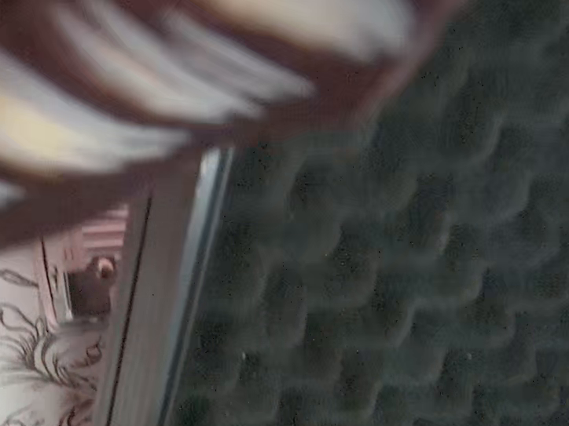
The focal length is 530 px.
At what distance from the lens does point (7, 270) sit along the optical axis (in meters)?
0.209

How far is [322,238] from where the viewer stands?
137 millimetres

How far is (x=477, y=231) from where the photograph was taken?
0.159 meters

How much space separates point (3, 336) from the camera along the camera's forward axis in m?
0.201

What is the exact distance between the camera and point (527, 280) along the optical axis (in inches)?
6.93

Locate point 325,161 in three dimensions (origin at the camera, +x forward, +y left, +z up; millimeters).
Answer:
(130, -7, 11)

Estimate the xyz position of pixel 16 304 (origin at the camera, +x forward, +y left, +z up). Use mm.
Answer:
(208, 115, -37)

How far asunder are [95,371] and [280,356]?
0.113m

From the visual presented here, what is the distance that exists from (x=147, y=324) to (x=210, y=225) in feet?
0.097

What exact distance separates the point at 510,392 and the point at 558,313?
0.027m

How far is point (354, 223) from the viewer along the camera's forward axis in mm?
139

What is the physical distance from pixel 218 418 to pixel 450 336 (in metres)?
0.071

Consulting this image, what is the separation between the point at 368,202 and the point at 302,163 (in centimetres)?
2.1

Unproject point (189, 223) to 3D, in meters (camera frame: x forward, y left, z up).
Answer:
(0.105, 0.019, -0.002)

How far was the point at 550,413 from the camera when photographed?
207 millimetres

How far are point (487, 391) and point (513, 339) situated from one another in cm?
1.8

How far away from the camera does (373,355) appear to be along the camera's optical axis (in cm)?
16.1

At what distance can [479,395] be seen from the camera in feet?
0.617
